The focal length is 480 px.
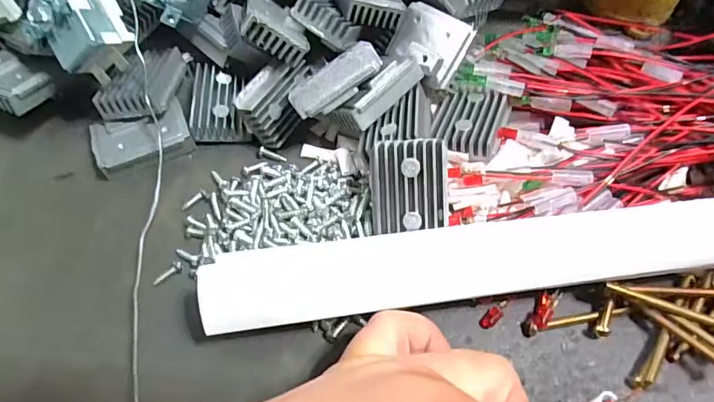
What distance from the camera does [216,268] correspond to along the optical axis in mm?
188

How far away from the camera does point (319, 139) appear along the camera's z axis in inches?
9.94

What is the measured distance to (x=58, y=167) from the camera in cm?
24.8

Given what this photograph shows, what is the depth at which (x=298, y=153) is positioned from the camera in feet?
0.813

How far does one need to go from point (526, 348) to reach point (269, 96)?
0.164 metres

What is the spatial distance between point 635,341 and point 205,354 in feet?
0.578

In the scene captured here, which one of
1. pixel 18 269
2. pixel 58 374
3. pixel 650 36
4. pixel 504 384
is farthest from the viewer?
pixel 650 36

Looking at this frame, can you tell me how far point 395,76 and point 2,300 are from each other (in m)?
0.202

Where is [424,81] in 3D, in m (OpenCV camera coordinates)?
(0.034, -0.060, 0.240)

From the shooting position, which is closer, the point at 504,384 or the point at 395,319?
the point at 504,384

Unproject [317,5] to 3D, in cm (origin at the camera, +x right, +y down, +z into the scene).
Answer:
(-1.9, -9.6, 23.2)

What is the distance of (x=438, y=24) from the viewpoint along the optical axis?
23.8 centimetres

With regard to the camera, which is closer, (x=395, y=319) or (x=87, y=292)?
(x=395, y=319)

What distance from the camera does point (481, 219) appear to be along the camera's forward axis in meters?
0.219

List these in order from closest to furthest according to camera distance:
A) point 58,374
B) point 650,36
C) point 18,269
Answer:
point 58,374 < point 18,269 < point 650,36

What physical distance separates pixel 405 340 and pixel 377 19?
0.164 metres

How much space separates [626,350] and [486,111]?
0.391 ft

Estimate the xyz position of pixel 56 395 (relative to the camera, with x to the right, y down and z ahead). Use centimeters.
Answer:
(-11.8, 7.6, 19.2)

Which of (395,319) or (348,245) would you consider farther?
(348,245)

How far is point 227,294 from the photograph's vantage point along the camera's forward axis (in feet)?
0.611

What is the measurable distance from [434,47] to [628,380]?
0.555ft

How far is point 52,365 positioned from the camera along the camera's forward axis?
0.648ft

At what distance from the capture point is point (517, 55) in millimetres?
256
